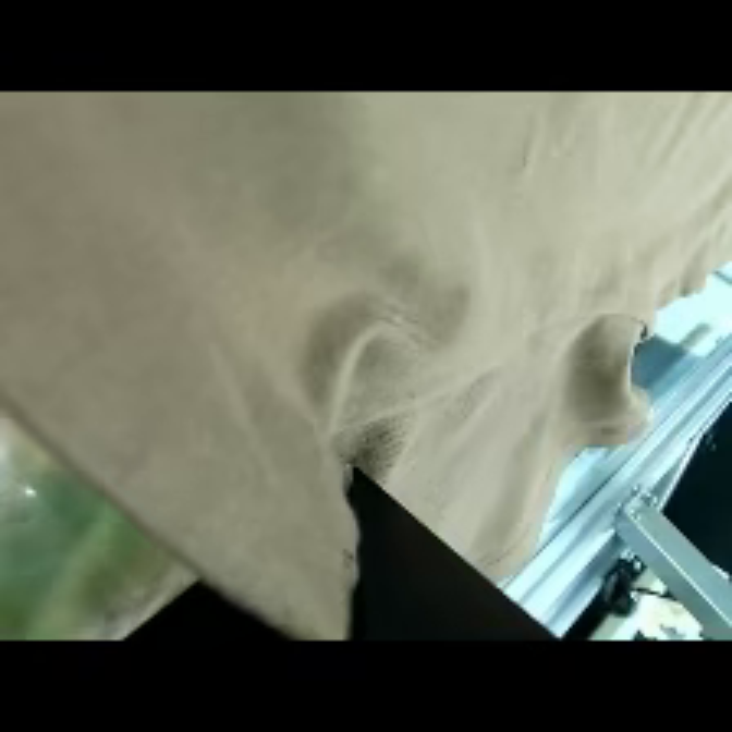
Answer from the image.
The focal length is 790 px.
<question>Find the distance between the surface at 687,491 and the camera. Use a full sentence.</question>
<answer>The camera sees the surface at 687,491 at a depth of 23.6 inches.</answer>
<question>Compute the depth of the surface at 625,514 in camera coordinates. Use a full sentence.</question>
<answer>The surface at 625,514 sits 18.2 inches from the camera.</answer>
<question>i need the depth for the surface at 619,593
Use a full sentence.</question>
<answer>The depth of the surface at 619,593 is 24.1 inches.</answer>
<question>If you measured from the camera, how much farther would the surface at 687,478 be than the surface at 727,615? Use a full sentence.</question>
<answer>Along the optical axis, the surface at 687,478 lies beyond the surface at 727,615 by 6.9 inches.</answer>
<question>From where this photo was taken, how far away is the surface at 714,452? Use a full sentence.</question>
<answer>Relative to the camera, the surface at 714,452 sits at a depth of 22.5 inches.</answer>
<question>Give me the depth of the surface at 710,403. Use a full sentence.</question>
<answer>The camera is separated from the surface at 710,403 by 21.4 inches.</answer>
<question>Give an estimate of the distance between the surface at 714,452 and the surface at 710,403. Use a full sentence.</question>
<answer>Between the surface at 714,452 and the surface at 710,403, the distance is 1.9 inches.</answer>
